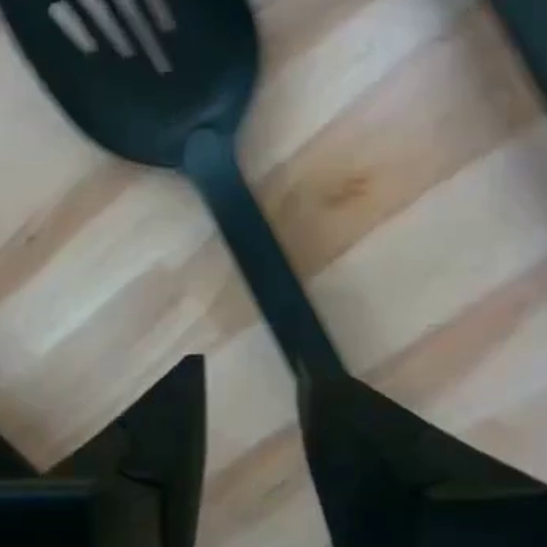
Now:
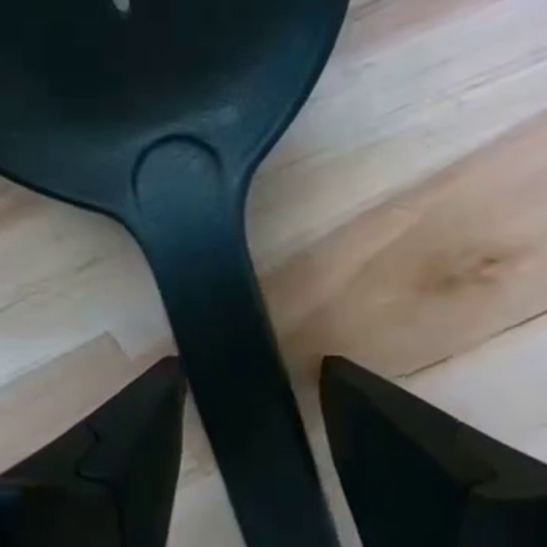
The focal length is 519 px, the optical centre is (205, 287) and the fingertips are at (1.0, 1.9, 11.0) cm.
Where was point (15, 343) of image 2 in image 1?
[112, 274]
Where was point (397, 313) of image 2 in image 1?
[312, 219]
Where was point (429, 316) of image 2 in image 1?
[331, 218]
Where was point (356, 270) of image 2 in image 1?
[284, 196]
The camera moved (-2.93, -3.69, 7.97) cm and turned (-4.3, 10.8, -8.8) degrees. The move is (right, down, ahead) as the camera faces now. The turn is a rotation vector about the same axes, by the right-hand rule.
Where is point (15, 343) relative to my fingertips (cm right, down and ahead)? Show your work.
Same point in image 1: (112, 274)
Lens distortion: small
Without the rotation = (112, 274) rotated by (4.3, -10.8, 8.8) degrees = (12, 210)
Shift in y = 210 - 343 = -133 px
Pixels from centre = 210 - 287 = -77 px
Depth = (focal length * move down - pixels from centre * move ahead) / shift = (519 * (-3.69) - (-77) * 7.97) / (-133) = (-1915.11 - (-613.69)) / (-133) = -1301.42 / (-133) = 9.8 cm
Right of the camera = (x - centre x) * depth / focal length = (15 - 205) * 9.8 / 519 = -3.6 cm
Down from the camera = (y - centre y) * depth / focal length = (343 - 287) * 9.8 / 519 = 1.1 cm
From the fingertips = (right, down, depth) - fingertips = (-3.6, 1.1, 9.8) - (1.0, 1.9, 11.0) = (-4.6, -0.8, -1.2) cm
Would closing now pinch that exact spot? maybe
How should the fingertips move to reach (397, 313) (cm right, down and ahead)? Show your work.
Same point in image 1: (312, 219)
Lens distortion: small
Without the rotation = (312, 219) rotated by (4.3, -10.8, 8.8) degrees = (226, 191)
Shift in x = 226 - 397 = -171 px
Pixels from centre = 226 - 205 = 21 px
Depth = (focal length * move right - pixels from centre * move ahead) / shift = (519 * (-2.93) - 21 * 7.97) / (-171) = (-1520.67 - 167.37) / (-171) = -1688.04 / (-171) = 9.9 cm
Right of the camera = (x - centre x) * depth / focal length = (397 - 205) * 9.9 / 519 = 3.7 cm
Down from the camera = (y - centre y) * depth / focal length = (313 - 287) * 9.9 / 519 = 0.5 cm
From the fingertips = (right, down, depth) - fingertips = (3.7, 0.5, 9.9) - (1.0, 1.9, 11.0) = (2.7, -1.4, -1.1) cm
Would closing now pinch that exact spot? maybe
